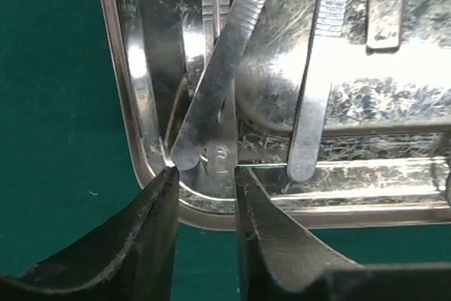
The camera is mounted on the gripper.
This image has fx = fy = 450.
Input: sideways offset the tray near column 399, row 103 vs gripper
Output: Right by 7.0cm.
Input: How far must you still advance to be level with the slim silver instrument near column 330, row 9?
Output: 4.3cm.
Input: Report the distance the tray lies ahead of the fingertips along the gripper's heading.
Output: 2.7cm.
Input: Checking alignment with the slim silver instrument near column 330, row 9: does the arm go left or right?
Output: Right.
